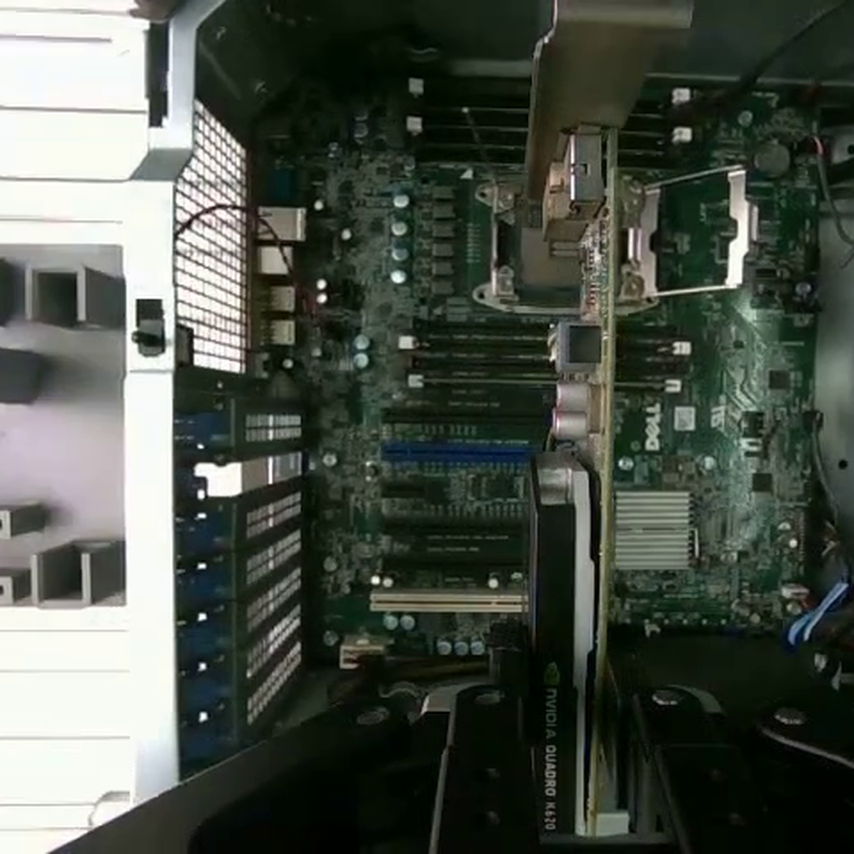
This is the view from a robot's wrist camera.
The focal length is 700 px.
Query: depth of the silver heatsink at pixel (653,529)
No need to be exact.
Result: 39 cm
